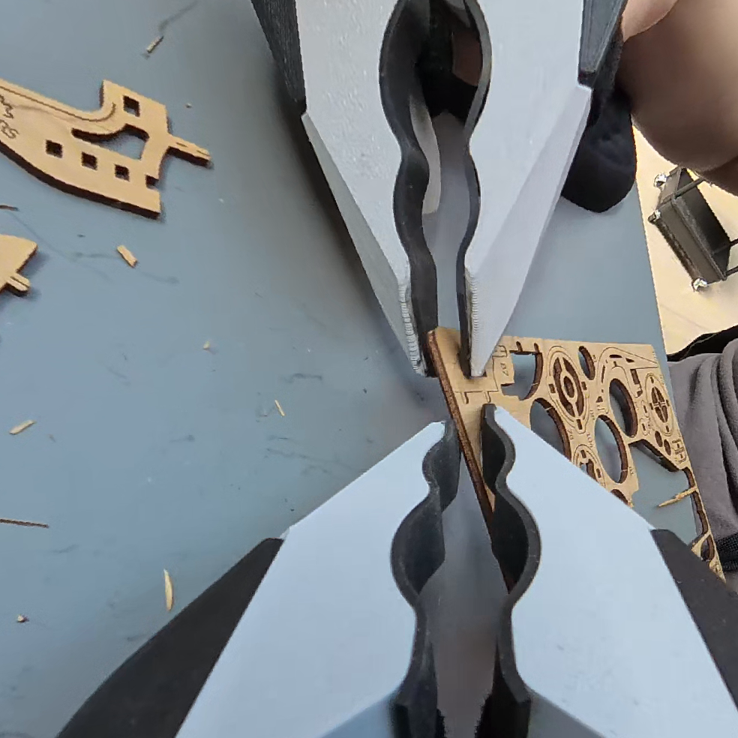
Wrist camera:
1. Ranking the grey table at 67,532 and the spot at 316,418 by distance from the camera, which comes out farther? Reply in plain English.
For the grey table at 67,532 versus the spot at 316,418, the deeper object is the spot at 316,418.
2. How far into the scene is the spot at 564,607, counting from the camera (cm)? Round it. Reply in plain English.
The camera is separated from the spot at 564,607 by 7 centimetres.
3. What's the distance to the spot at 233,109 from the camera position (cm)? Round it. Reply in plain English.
Seen from the camera, the spot at 233,109 lies at a depth of 18 centimetres.
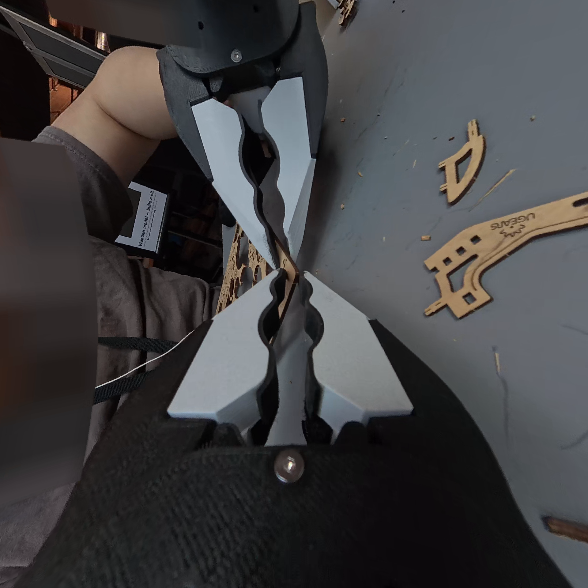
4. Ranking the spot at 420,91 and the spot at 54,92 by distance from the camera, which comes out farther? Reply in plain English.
For the spot at 420,91 versus the spot at 54,92, the deeper object is the spot at 54,92.
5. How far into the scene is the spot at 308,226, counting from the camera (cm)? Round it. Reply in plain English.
The camera is separated from the spot at 308,226 by 20 centimetres.
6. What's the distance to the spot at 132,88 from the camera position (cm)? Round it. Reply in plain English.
Seen from the camera, the spot at 132,88 lies at a depth of 28 centimetres.
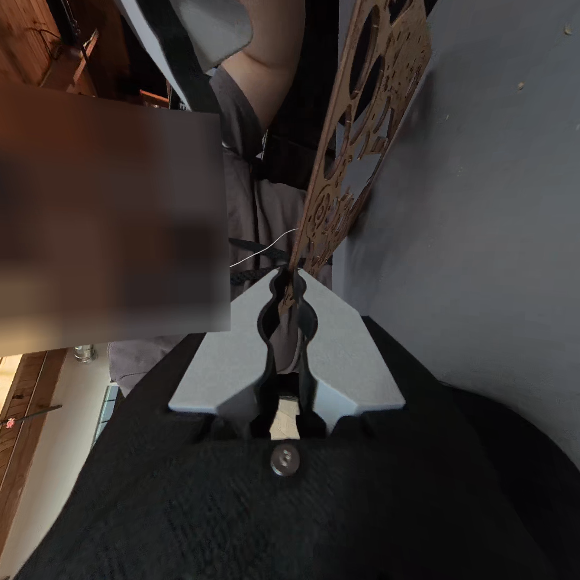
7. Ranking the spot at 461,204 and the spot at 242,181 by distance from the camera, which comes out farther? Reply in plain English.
For the spot at 461,204 versus the spot at 242,181, the deeper object is the spot at 242,181.
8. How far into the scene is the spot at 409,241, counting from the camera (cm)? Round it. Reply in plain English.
The camera is separated from the spot at 409,241 by 20 centimetres.
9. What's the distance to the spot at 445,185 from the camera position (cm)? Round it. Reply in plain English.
Seen from the camera, the spot at 445,185 lies at a depth of 17 centimetres.
